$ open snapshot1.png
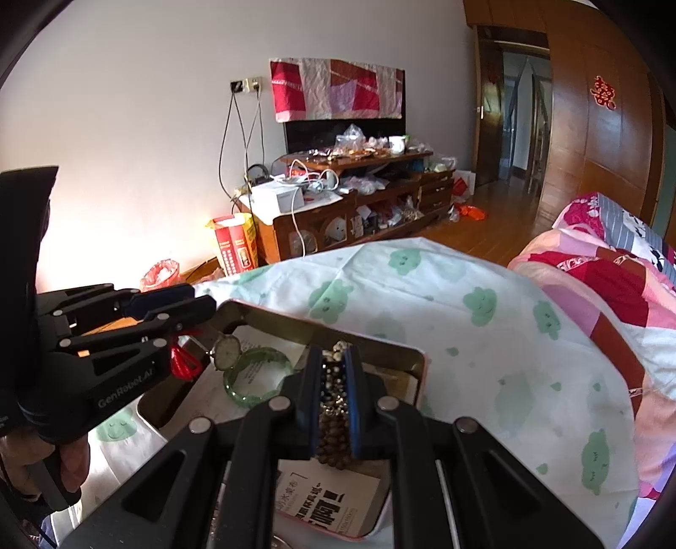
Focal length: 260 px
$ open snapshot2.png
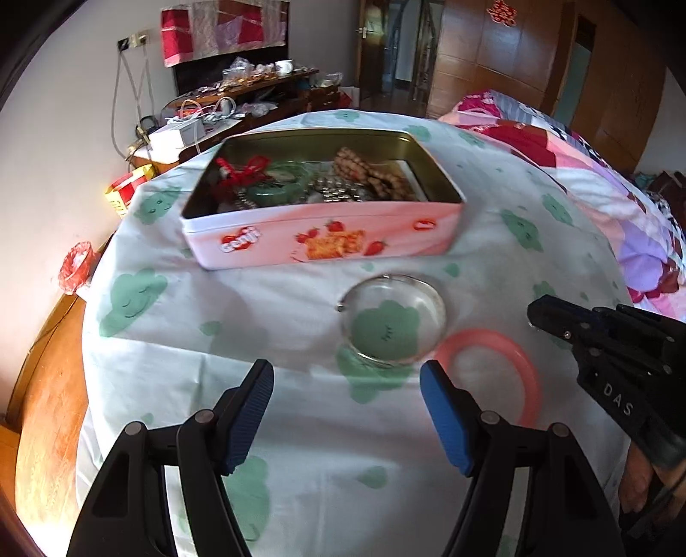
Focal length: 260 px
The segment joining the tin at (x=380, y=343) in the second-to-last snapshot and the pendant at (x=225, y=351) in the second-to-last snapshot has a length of 12 cm.
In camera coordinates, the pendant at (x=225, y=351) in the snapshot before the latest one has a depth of 18 cm.
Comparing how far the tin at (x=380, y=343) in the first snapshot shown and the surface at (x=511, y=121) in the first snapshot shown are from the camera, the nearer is the tin at (x=380, y=343) in the first snapshot shown.
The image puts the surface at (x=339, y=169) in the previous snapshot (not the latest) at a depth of 111 cm.
